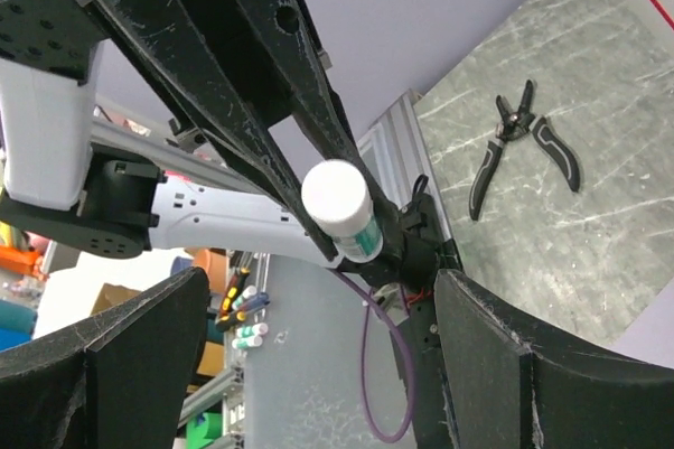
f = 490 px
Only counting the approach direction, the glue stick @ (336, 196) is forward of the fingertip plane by two centimetres.
